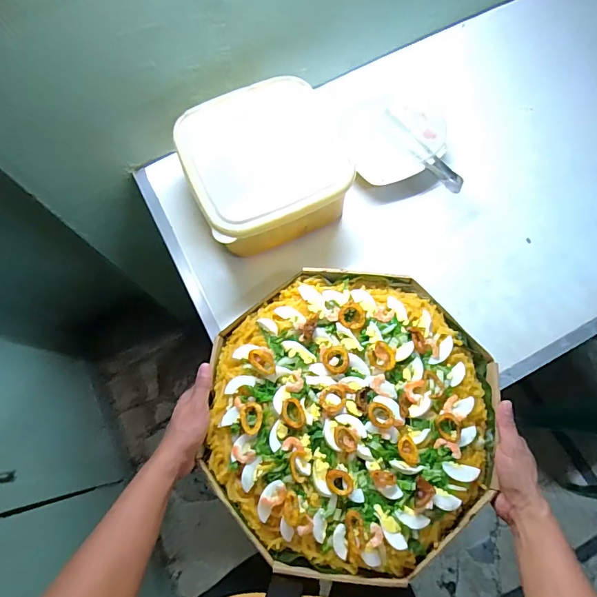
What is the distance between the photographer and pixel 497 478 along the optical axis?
0.470m

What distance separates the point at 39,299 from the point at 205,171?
0.758m

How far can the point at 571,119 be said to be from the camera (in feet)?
2.212

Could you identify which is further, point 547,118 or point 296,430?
point 547,118

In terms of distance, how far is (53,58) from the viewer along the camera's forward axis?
467mm

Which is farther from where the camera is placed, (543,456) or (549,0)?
(543,456)

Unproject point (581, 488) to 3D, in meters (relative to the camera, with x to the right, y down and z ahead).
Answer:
(0.801, 0.538, 1.141)

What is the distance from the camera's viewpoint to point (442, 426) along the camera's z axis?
484 mm

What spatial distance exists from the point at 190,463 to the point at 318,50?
2.068 feet

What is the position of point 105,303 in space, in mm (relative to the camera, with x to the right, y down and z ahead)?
(-583, 16, 1219)

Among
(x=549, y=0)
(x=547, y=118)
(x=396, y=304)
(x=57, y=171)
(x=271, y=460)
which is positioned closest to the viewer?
(x=271, y=460)

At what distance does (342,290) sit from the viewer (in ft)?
1.802

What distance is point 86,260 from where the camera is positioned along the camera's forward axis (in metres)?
1.133

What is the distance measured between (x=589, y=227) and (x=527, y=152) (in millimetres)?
150

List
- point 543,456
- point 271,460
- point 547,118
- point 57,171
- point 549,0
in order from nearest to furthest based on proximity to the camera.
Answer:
point 271,460 → point 57,171 → point 547,118 → point 549,0 → point 543,456

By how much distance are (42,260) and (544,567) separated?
1136 millimetres

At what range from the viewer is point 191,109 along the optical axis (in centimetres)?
57.6

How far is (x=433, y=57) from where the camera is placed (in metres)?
0.721

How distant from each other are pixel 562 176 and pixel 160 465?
70.7 cm

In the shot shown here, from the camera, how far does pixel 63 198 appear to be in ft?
2.062

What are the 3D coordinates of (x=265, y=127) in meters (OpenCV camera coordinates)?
(-0.050, -0.260, 0.615)

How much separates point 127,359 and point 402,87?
42.54 inches

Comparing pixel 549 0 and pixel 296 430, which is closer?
pixel 296 430
